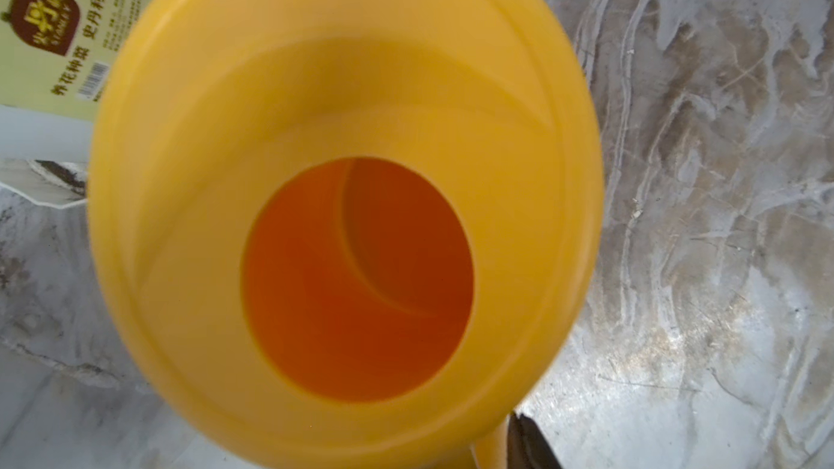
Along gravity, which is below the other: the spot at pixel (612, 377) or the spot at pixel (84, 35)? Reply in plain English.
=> Of the spot at pixel (612, 377) and the spot at pixel (84, 35), the spot at pixel (612, 377) is lower.
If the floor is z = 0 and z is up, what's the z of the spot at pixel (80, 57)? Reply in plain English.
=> The spot at pixel (80, 57) is 6.1 cm above the floor.
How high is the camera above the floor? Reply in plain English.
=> The camera is 18.2 cm above the floor.
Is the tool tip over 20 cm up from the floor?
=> No.
